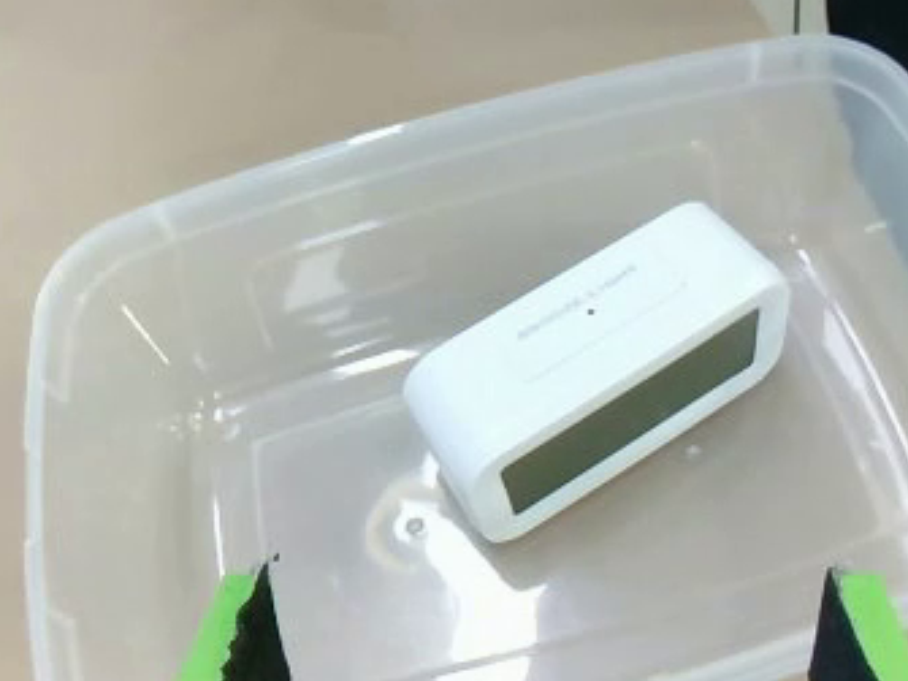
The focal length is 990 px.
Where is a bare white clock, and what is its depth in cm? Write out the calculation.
Location: (600, 364)
Opposite edges: (439, 466), (772, 262)
Apparent size = sqrt((772 - 439)^2 + (466 - 262)^2) = 391 px
Actual size ≈ 13.3 cm
Depth = focal length * actual size / apparent size = 990 * 13.3 / 391 = 33.7 cm
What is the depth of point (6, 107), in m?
0.550
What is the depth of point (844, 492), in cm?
35.6
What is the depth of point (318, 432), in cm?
40.0
